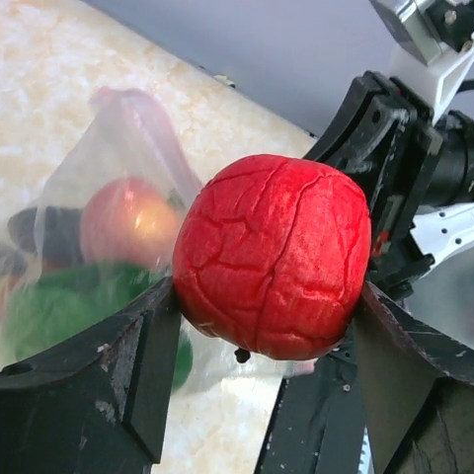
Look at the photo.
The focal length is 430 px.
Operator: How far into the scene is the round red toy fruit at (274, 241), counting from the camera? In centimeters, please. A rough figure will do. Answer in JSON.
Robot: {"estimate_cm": 12}
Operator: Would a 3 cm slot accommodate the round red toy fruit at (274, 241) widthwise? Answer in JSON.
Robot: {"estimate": false}
